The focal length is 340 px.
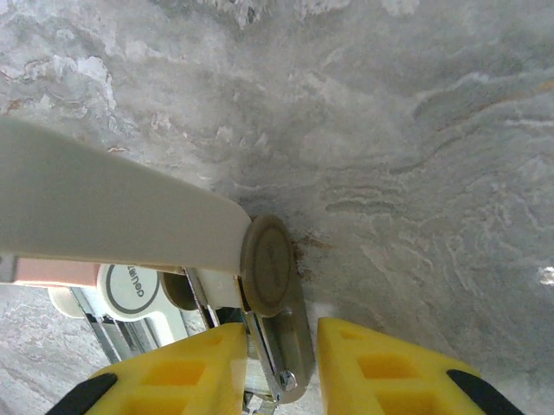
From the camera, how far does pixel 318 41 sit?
0.078 metres

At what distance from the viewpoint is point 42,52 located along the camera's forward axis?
113mm

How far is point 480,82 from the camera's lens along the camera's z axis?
0.068 metres

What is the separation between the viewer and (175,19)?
90 millimetres

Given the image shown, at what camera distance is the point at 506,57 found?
0.066m

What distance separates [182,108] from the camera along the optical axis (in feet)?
0.322

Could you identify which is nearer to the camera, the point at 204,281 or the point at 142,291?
the point at 204,281

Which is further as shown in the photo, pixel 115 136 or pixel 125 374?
pixel 115 136

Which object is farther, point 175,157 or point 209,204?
point 175,157

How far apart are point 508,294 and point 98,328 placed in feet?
0.412

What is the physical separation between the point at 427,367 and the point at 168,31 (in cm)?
10.2

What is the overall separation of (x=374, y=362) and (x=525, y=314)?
3.9 centimetres

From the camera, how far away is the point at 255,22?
8.2 cm

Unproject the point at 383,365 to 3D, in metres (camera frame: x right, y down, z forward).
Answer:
(0.023, 0.034, 0.072)

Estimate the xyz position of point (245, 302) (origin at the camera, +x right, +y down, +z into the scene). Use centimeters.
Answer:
(-0.8, 2.3, 8.1)

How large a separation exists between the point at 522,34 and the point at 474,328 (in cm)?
6.7

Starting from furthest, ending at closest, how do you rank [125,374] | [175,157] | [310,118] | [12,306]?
[12,306] > [175,157] > [310,118] > [125,374]

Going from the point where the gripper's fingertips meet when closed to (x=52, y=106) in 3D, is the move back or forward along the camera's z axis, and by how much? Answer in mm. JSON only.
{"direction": "forward", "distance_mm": 25}

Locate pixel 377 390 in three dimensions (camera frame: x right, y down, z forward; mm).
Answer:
(17, 32, 58)

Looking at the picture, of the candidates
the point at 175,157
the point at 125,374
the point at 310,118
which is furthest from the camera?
the point at 175,157

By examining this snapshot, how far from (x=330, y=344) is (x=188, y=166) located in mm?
65

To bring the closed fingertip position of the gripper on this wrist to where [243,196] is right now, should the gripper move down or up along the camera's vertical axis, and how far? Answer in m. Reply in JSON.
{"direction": "up", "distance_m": 0.039}

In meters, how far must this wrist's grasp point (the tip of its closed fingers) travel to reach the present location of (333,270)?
0.023

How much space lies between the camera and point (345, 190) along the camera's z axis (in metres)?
0.087

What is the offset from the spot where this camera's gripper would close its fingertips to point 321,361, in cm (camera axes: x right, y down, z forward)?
(1.0, 0.4, -0.8)

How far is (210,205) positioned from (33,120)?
0.331ft

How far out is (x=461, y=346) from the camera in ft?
0.287
